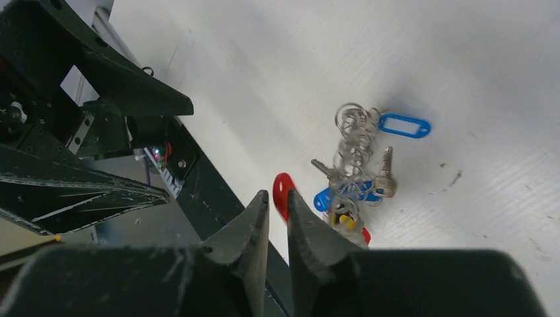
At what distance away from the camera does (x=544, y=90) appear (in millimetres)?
218

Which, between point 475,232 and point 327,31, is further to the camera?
point 327,31

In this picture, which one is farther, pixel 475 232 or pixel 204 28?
pixel 204 28

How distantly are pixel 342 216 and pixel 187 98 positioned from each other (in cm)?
18.9

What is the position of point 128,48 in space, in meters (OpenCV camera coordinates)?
(-0.284, -0.210, 0.529)

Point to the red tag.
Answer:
[282,191]

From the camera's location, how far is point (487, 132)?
0.241m

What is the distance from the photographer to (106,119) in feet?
1.288

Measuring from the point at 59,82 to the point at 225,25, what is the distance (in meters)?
0.240

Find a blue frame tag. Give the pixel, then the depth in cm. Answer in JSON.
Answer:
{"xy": [405, 126], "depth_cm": 27.7}

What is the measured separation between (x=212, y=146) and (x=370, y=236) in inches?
10.20

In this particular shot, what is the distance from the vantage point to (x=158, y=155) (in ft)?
1.697

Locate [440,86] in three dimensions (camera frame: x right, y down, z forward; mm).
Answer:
(144, -68, 256)

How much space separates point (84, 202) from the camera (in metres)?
0.178

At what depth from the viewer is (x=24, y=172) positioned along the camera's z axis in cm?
14.7

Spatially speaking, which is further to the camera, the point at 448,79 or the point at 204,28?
the point at 204,28

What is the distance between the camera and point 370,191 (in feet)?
0.978

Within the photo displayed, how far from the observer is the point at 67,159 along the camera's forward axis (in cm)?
20.6

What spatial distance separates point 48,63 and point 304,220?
8.39 inches
